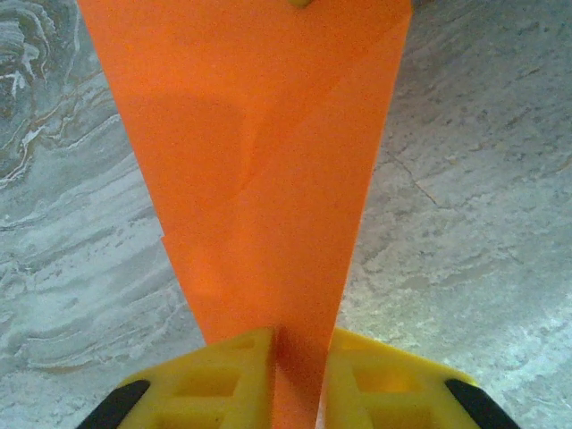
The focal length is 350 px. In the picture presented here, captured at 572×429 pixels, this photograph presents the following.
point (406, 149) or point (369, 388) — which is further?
point (406, 149)

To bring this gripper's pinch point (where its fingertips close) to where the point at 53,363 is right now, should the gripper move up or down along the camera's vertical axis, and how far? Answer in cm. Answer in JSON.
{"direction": "down", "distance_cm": 1.9}

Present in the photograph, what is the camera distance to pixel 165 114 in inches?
4.59

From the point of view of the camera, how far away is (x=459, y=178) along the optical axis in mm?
97

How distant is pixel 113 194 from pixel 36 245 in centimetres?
3.9

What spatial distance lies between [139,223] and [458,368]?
0.108 meters

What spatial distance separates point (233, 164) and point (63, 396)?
104mm

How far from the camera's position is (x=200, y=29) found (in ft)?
0.370

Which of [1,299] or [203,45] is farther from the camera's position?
[1,299]

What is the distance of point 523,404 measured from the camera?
9.1 centimetres

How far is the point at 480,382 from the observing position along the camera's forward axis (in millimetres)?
93

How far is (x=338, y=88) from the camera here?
10.0 cm

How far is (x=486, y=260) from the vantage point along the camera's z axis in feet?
0.310

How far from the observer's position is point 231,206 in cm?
10.9

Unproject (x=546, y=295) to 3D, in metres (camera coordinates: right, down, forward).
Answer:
(0.067, 0.021, 0.091)

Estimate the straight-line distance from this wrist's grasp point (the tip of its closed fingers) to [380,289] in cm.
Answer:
2.9

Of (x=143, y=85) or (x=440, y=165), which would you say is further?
(x=143, y=85)

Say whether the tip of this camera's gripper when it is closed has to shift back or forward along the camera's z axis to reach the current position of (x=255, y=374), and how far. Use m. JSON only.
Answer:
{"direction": "back", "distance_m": 0.026}

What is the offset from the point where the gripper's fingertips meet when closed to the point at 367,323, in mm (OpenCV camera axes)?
(21, -4, 8)

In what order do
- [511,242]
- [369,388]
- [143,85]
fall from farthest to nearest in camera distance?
[143,85], [511,242], [369,388]

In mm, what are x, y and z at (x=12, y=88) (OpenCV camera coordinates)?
(-109, -49, 136)

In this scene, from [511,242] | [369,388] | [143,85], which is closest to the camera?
[369,388]

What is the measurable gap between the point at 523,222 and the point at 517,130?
25 mm

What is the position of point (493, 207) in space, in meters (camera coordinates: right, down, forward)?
(0.055, -0.002, 0.094)

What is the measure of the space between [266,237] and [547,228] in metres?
0.076

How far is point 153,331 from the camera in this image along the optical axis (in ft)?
0.384
